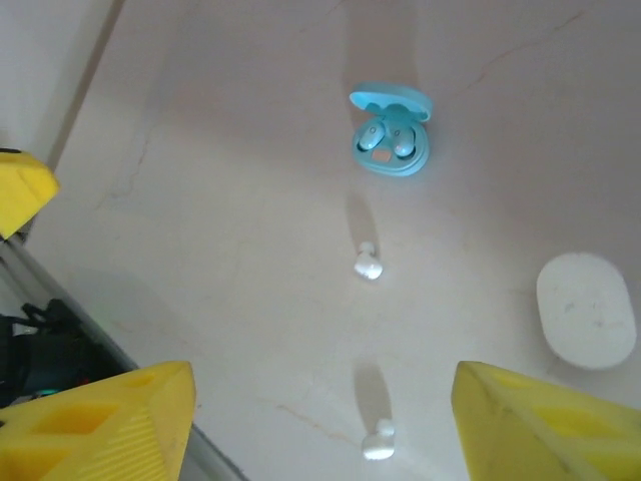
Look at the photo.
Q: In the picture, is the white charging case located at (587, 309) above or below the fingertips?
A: above
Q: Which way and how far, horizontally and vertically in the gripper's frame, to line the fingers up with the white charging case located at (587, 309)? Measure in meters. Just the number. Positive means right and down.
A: [+0.133, +0.047]
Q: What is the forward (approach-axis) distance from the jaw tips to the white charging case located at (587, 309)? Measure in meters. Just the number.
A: 0.093
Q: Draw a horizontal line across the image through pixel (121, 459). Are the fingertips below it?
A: no
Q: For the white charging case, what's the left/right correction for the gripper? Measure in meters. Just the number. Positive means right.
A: +0.133
